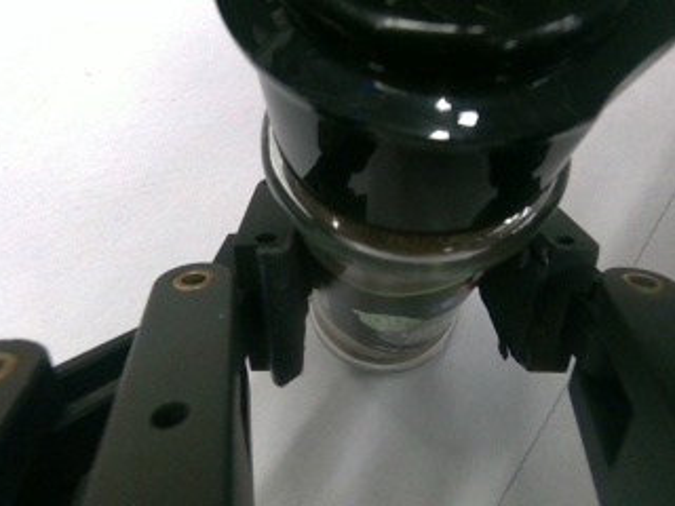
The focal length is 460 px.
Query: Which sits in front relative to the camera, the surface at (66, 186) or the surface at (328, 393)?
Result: surface at (328, 393)
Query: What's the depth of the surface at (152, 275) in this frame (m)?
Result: 0.141
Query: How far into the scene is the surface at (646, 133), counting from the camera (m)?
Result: 0.155
